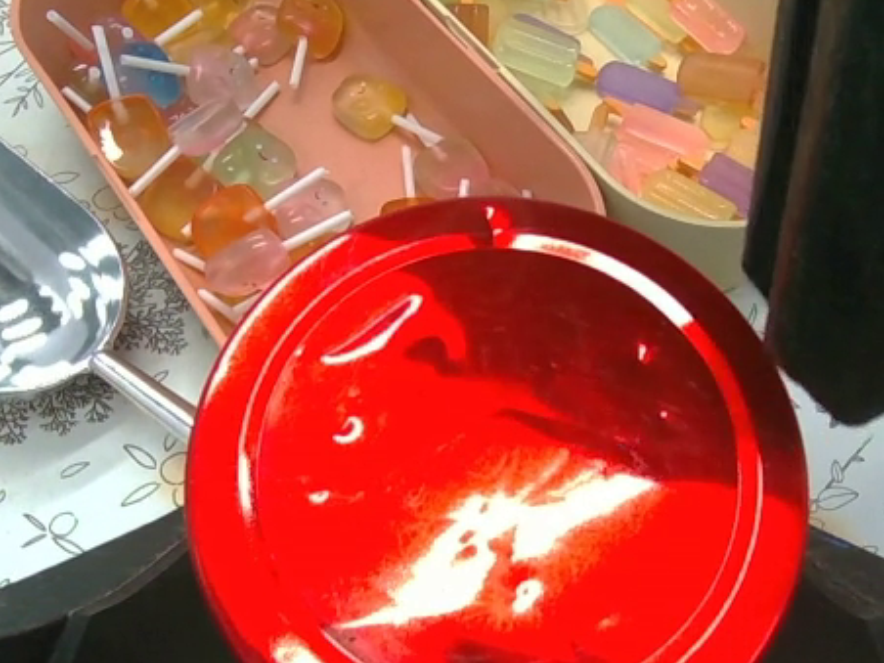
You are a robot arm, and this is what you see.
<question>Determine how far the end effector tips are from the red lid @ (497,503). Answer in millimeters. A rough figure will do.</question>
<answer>It's 68 mm.</answer>
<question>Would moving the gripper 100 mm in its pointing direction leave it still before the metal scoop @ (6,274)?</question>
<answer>No</answer>
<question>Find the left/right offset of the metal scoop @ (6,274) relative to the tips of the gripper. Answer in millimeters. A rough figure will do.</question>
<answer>Around 131 mm left.</answer>
